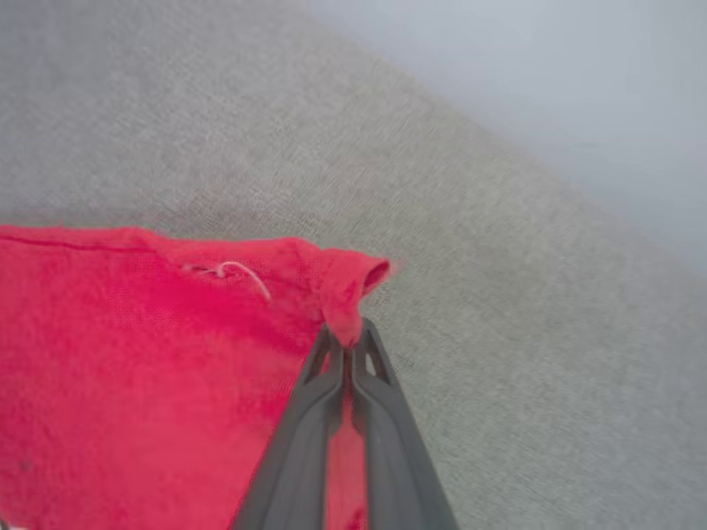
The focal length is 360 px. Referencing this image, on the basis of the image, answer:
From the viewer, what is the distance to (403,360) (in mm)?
186

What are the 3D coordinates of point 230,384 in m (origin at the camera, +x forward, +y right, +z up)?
(0.160, -0.055, -0.053)

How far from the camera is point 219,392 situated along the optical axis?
15.9cm

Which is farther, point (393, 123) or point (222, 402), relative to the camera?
point (393, 123)

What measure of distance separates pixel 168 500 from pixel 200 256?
10.4 centimetres

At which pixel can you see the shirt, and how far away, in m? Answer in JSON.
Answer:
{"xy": [57, 354], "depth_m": 0.155}

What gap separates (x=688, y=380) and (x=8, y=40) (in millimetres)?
443

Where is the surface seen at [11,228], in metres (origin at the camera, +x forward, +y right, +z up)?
(0.165, -0.165, 0.018)

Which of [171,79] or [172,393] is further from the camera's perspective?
[171,79]

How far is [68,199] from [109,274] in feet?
0.172

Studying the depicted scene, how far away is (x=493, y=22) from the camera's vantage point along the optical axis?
289mm

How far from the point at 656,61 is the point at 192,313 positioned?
34.0 cm

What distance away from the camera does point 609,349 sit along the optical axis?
20.3 centimetres

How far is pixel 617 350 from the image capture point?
20.4 centimetres

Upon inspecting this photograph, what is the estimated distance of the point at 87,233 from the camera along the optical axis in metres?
0.168

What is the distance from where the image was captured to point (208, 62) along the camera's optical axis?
207 mm

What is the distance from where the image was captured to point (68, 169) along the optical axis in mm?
184

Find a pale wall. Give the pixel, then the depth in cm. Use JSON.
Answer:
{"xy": [609, 110], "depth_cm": 30.1}
